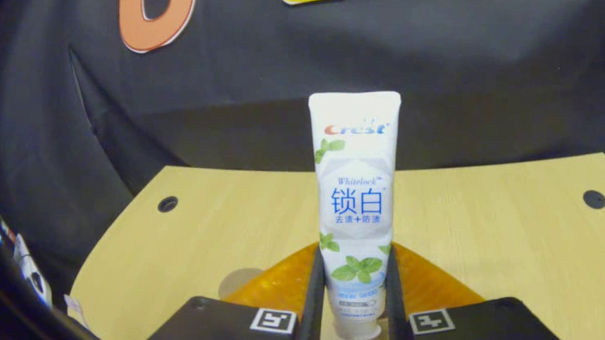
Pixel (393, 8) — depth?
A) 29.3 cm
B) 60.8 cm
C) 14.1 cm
A)

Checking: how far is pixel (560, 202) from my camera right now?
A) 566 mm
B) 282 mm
B)

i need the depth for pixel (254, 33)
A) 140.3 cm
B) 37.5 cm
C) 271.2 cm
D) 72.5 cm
B)

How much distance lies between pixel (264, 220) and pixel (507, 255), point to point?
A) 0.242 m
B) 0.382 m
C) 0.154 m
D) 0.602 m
B)

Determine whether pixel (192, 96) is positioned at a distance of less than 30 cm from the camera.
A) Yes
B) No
B)

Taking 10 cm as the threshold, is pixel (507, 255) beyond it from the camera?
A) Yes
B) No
A)

